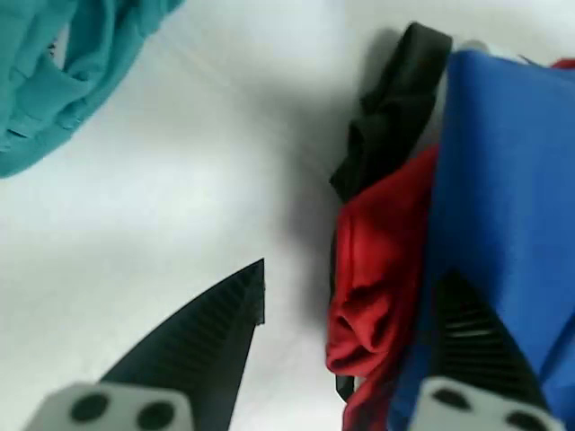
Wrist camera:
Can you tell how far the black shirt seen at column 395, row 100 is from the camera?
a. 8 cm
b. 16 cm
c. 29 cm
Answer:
b
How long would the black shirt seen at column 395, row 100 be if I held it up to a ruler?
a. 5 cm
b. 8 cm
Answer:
b
